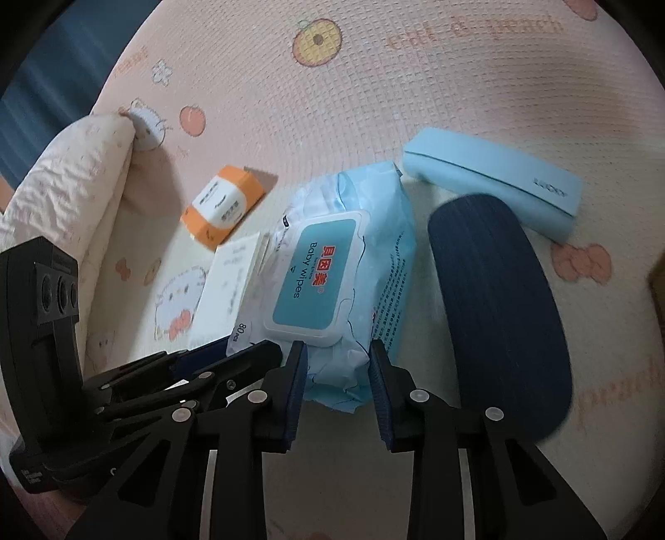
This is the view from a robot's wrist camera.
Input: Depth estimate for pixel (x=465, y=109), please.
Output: 0.19 m
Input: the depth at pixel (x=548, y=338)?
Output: 0.10 m
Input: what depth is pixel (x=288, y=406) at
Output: 0.07 m
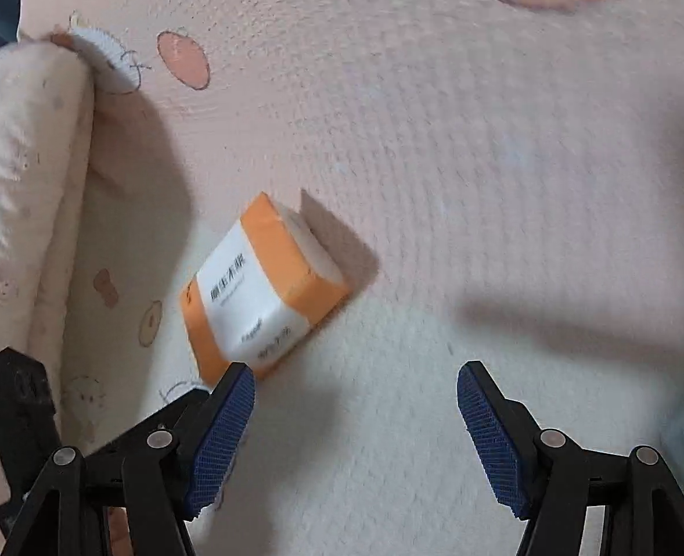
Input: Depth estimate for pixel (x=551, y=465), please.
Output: 0.06 m
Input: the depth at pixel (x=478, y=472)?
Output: 0.16 m
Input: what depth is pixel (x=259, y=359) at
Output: 0.21 m
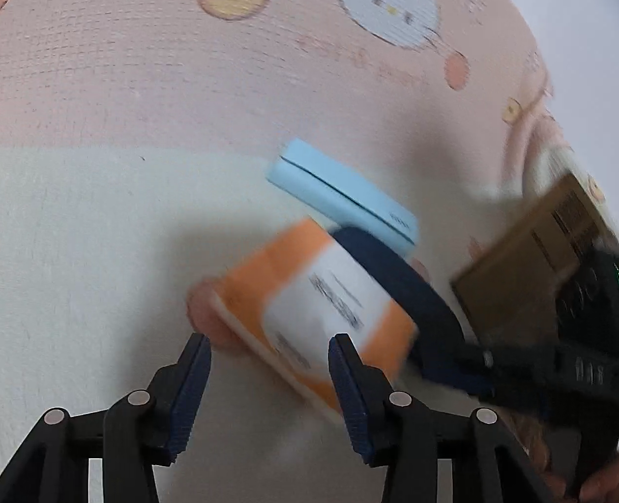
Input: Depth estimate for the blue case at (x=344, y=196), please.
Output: 0.26 m
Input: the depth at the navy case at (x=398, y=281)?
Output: 0.23 m
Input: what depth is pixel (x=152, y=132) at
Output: 0.22 m
